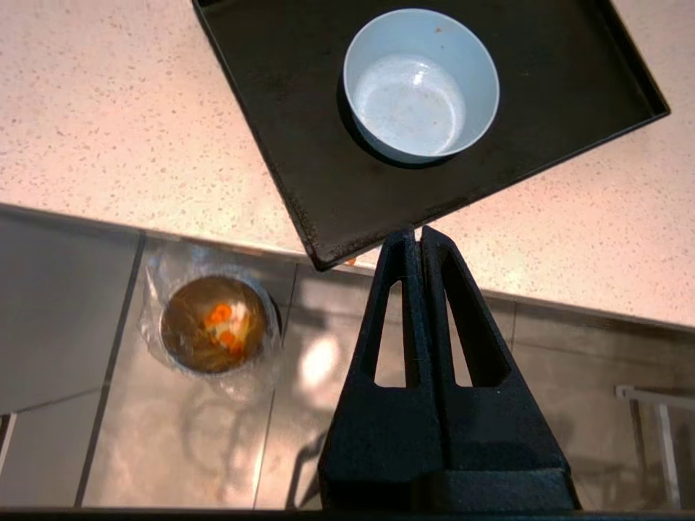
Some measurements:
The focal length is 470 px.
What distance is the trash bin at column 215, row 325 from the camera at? Approximately 35.7 in.
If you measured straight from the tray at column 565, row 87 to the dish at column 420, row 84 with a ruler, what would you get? Estimated: 5.3 in.
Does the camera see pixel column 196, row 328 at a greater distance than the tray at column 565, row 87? Yes.
